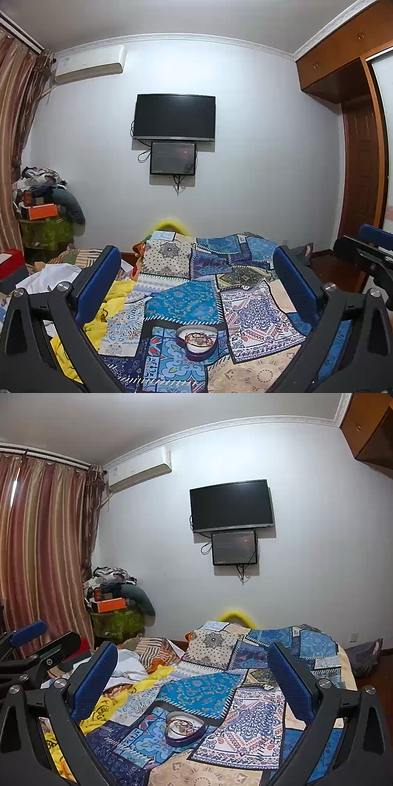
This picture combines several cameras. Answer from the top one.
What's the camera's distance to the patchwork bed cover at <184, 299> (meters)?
That's 0.509 m.
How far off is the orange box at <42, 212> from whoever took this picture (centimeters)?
Approximately 111.9 cm.
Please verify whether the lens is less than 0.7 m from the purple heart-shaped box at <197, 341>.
yes
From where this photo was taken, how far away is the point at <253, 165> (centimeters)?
Somewhere near 172.3 cm.
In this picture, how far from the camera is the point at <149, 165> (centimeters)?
163.6 cm.
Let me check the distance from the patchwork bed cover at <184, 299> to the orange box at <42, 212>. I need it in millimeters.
Roughly 1368 mm in a straight line.
